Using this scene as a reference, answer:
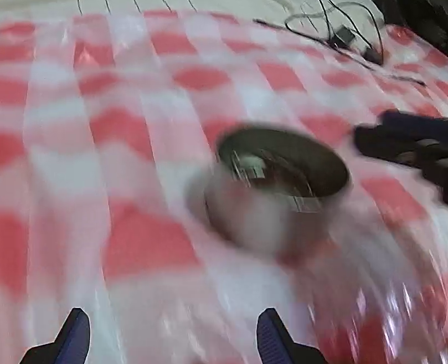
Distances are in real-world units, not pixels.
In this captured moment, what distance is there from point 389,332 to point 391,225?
9.8cm

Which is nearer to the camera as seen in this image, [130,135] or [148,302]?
[148,302]

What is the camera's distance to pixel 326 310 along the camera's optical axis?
0.642 ft

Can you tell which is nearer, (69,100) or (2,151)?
(2,151)

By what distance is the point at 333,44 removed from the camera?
27.03 inches

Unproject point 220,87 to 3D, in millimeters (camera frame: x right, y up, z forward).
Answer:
(-2, 103, 366)

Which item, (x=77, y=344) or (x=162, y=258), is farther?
(x=162, y=258)

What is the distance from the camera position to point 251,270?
0.674 ft

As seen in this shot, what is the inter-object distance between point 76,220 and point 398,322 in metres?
0.22

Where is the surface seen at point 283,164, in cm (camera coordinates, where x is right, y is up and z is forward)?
(4.8, 1.5, 27.4)

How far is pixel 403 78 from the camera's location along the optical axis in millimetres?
584

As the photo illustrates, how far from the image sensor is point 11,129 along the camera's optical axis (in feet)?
0.80

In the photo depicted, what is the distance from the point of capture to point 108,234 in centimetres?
17.6

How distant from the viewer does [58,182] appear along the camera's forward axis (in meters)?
0.19

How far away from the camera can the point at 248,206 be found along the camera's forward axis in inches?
8.16

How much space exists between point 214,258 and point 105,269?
67 mm

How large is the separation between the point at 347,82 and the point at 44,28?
1.424 ft
